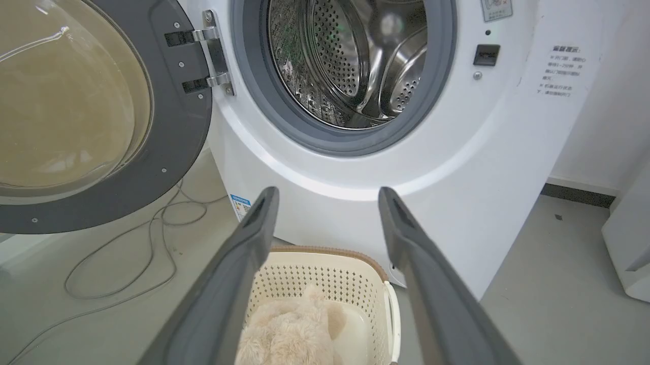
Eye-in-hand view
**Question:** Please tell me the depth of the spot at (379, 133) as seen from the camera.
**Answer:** 37.8 cm from the camera.

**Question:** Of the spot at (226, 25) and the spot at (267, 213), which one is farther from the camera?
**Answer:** The spot at (226, 25), by depth.

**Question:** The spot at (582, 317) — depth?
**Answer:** It's 47.5 cm away.

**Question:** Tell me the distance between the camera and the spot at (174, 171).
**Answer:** It's about 47.3 cm away.

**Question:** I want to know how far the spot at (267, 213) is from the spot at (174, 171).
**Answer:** Somewhere around 46.3 cm.

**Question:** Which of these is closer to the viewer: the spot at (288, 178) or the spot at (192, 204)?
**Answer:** The spot at (288, 178) is in front.

